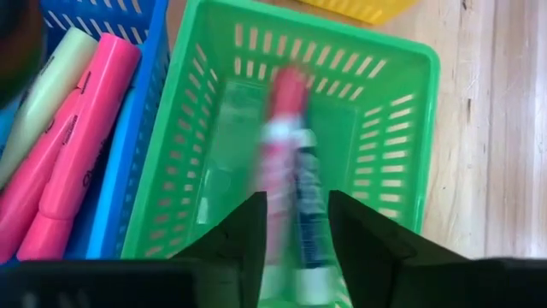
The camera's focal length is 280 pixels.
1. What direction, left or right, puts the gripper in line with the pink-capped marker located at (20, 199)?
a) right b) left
b) left
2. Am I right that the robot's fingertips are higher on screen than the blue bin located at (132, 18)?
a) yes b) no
b) no
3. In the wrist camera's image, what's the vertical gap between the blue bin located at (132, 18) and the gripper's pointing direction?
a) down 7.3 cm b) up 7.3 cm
b) up 7.3 cm
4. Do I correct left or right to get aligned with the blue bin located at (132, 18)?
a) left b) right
a) left
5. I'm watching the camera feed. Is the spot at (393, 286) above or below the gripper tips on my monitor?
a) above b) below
b) below
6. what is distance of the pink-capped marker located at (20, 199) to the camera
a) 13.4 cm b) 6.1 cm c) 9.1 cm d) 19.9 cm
a) 13.4 cm
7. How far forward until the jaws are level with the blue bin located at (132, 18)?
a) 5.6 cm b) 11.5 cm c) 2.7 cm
a) 5.6 cm
